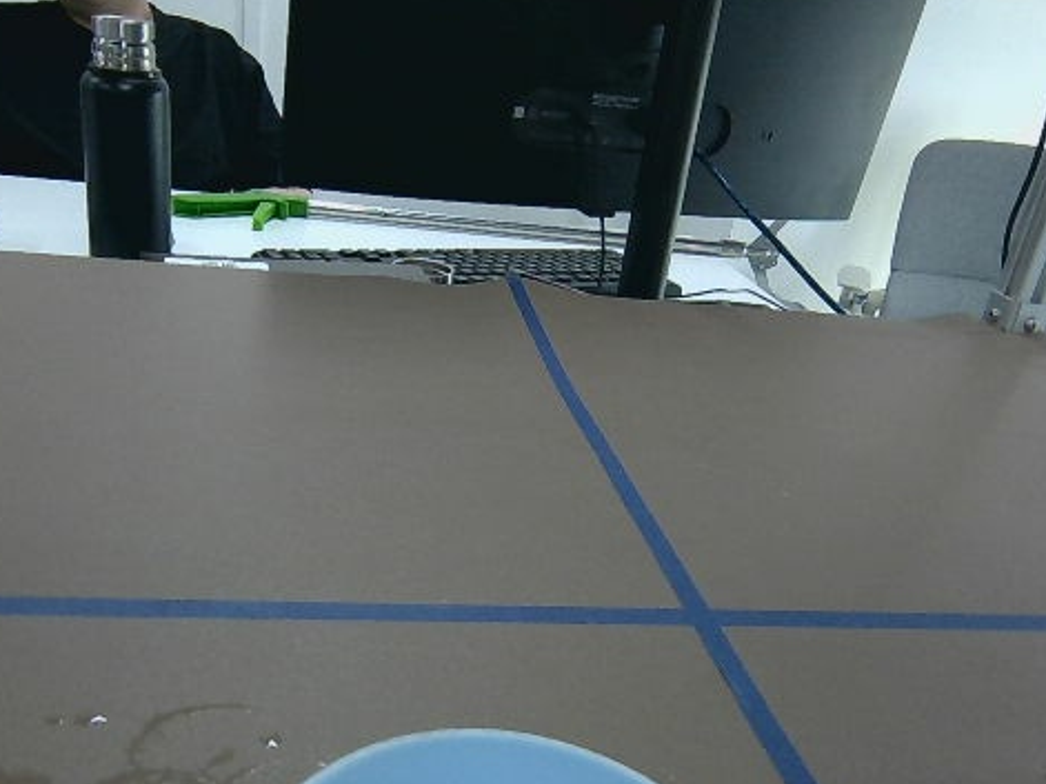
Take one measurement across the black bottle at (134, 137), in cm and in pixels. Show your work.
Physical size ≈ 6.8 cm
Edges: (83, 137), (169, 137)
Apparent size = 169 - 83 = 86 px
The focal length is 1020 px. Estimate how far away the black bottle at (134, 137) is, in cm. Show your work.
Distance from the camera = focal length · physical size / apparent size = 1020 · 6.8 / 86 = 80.7 cm
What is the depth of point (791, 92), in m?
0.84
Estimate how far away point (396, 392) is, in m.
0.52
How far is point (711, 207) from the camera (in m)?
0.87
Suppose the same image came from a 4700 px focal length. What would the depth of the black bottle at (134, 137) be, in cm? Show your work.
Distance from the camera = focal length · physical size / apparent size = 4700 · 6.8 / 86 = 371.6 cm
